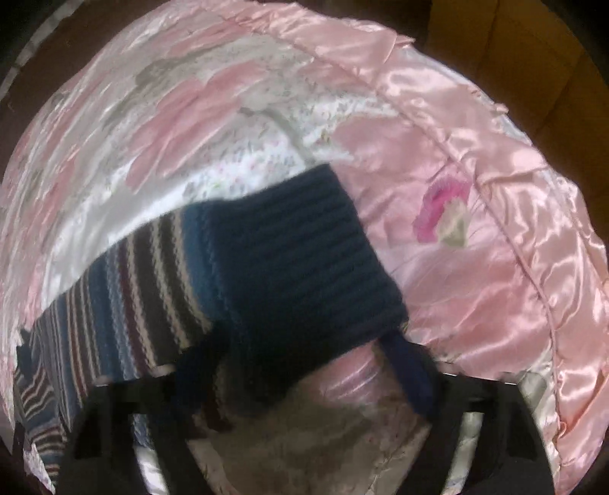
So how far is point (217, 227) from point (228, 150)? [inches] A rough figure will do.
Approximately 2 in.

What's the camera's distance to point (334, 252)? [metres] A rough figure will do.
Somewhere near 0.10 m.

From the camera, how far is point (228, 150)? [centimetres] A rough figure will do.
Maybe 14 cm.

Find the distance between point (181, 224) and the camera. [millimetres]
It's 121 mm away.

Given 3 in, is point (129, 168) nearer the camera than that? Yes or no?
no

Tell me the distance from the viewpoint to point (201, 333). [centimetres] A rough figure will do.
The depth is 10 cm.

